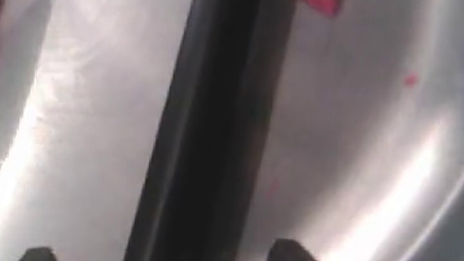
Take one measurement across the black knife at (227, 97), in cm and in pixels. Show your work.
Real size ≈ 2.9 cm
Edge pixels: (170, 85), (271, 107)
Size in the image = √((271 - 170)² + (107 - 85)²) = 103 px
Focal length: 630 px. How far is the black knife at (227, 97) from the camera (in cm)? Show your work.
Distance = focal length × real size / size in the image = 630 × 2.9 / 103 = 17.7 cm
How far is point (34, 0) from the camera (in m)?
0.202
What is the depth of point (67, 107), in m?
0.197
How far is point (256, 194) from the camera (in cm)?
17.3
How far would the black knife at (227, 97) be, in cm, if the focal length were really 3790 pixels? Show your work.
Distance = focal length × real size / size in the image = 3790 × 2.9 / 103 = 106.7 cm
